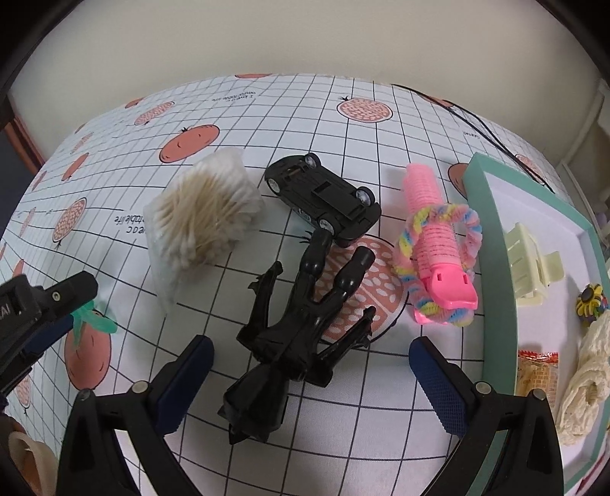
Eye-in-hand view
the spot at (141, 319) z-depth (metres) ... 0.119
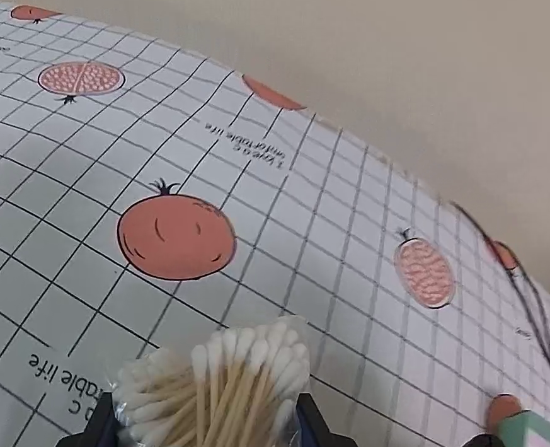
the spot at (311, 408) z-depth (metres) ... 0.103
